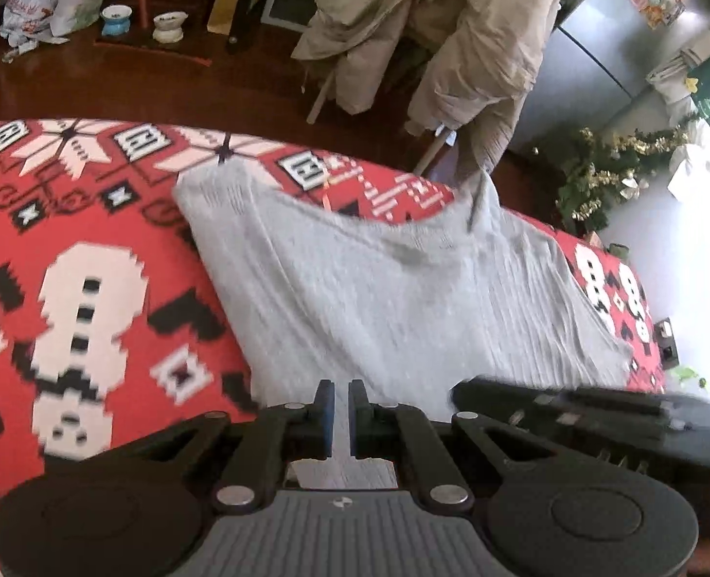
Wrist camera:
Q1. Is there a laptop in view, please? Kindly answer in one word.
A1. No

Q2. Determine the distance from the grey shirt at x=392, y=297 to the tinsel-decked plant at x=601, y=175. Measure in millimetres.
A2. 1275 mm

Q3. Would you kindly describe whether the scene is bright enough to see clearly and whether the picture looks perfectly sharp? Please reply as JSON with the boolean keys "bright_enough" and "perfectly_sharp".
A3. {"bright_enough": true, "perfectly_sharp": false}

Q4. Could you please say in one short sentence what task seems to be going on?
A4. A gripper seems to be handling or folding a piece of clothing on a table.

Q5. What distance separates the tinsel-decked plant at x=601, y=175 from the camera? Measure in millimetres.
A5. 1048 mm

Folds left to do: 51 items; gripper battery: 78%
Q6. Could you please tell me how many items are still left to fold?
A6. 51 items

